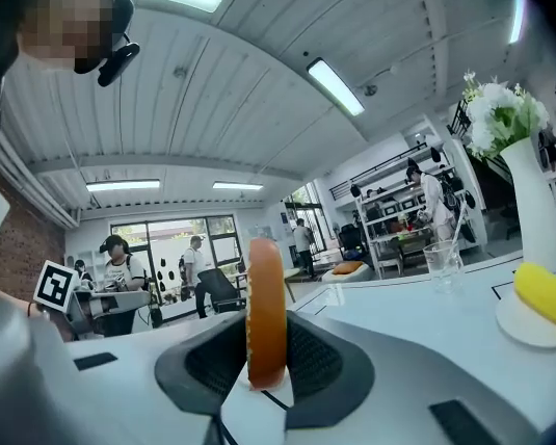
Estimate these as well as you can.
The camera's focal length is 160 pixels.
In camera coordinates, pixel 326,183 has a depth of 21 ft.
Given pixel 202,133 and pixel 371,198, the farther one from the lens is pixel 371,198.
Of pixel 257,195 and pixel 175,223, the one in front from the camera's view is pixel 175,223.
The distance between the lens and pixel 211,177 is 11 ft.
By my estimate, pixel 384,239 is 8 ft from the camera.
The Euclidean distance from pixel 384,239 to pixel 371,198 measures 3 ft.
